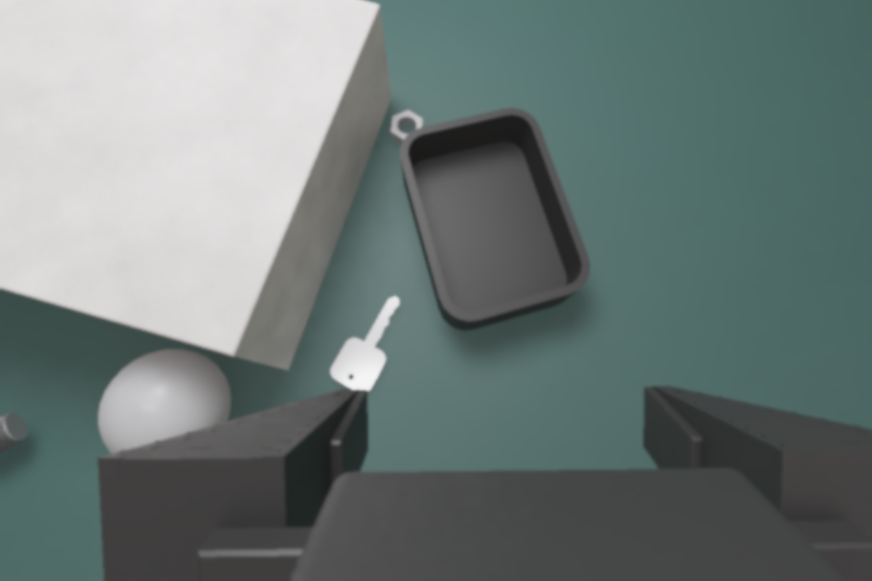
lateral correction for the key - Left.
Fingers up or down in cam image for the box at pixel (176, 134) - Up.
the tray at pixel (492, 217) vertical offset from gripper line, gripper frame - Up: 4 centimetres.
